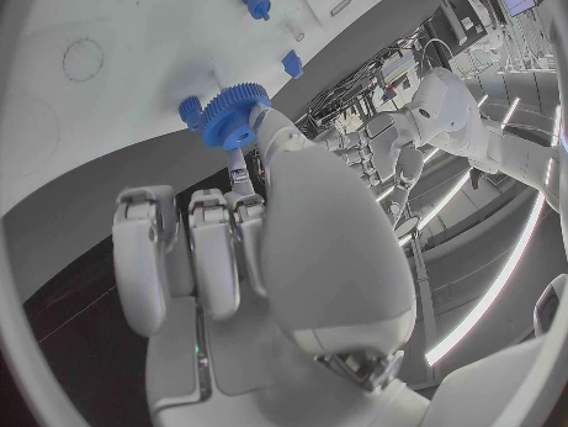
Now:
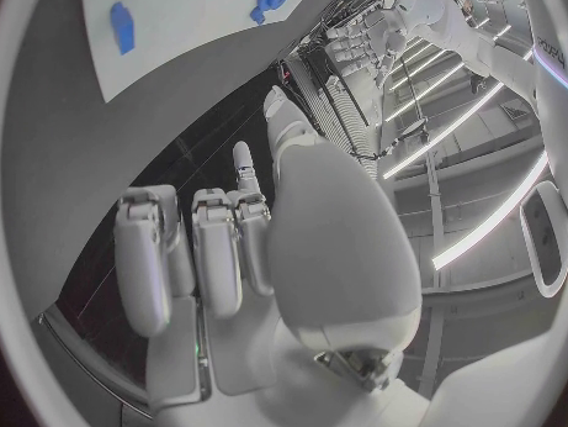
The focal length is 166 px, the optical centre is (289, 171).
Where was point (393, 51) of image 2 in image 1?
[408, 177]
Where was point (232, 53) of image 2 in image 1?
[171, 158]
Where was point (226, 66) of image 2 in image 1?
[167, 170]
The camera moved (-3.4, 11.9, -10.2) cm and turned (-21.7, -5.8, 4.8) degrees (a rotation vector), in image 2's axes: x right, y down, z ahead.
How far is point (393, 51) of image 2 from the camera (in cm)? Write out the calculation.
Same point in image 1: (408, 177)
Lens distortion: too large to triangulate
Estimated depth ≈ 27.4 cm
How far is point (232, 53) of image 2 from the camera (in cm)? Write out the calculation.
Same point in image 1: (171, 158)
Lens distortion: too large to triangulate
Estimated depth ≈ 30.8 cm
